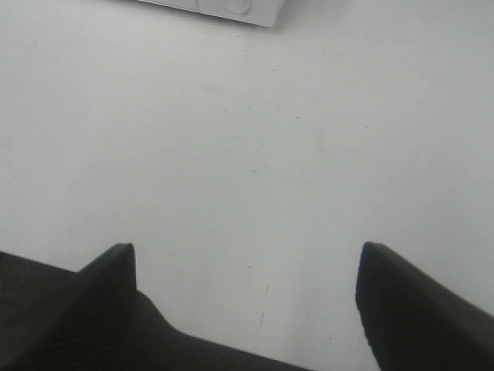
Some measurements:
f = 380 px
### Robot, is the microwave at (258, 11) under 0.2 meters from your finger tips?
nope

